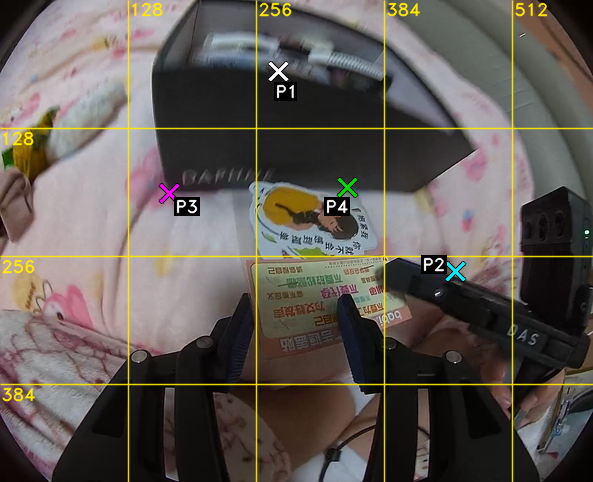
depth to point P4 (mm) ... 222
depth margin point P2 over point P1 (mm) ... 166
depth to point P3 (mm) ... 156
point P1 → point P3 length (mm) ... 120
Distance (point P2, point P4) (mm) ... 199
